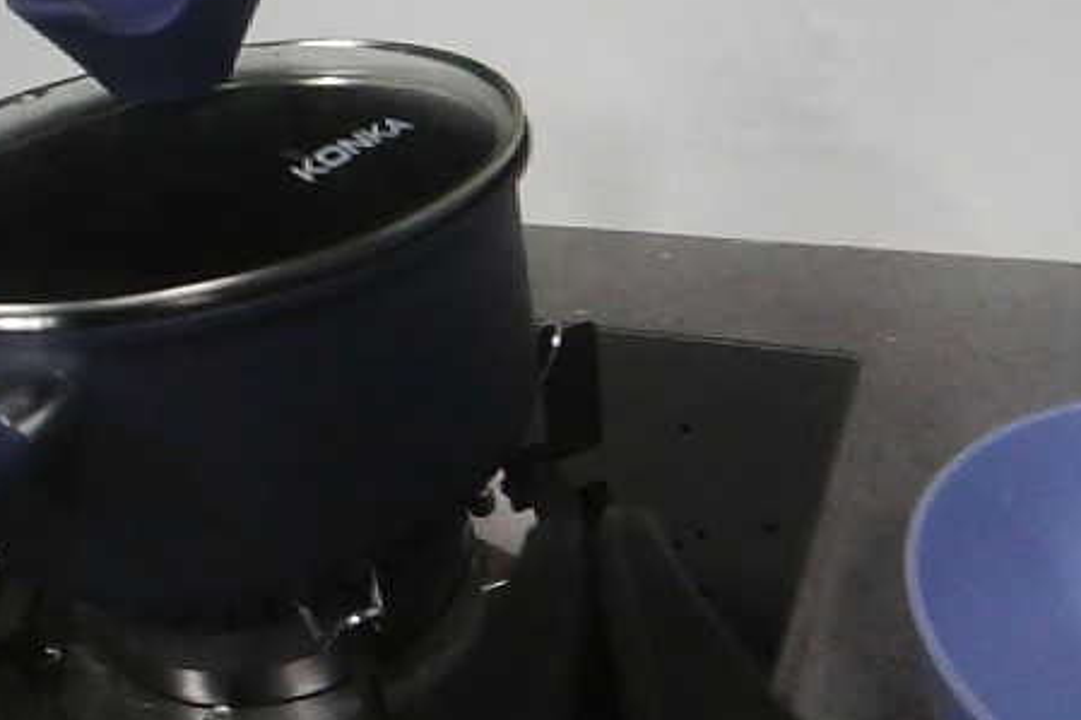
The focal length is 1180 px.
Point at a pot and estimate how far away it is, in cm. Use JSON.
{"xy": [210, 333], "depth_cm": 23.7}
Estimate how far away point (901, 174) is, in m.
0.541
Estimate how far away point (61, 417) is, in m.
0.238
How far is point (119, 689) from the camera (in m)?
0.326
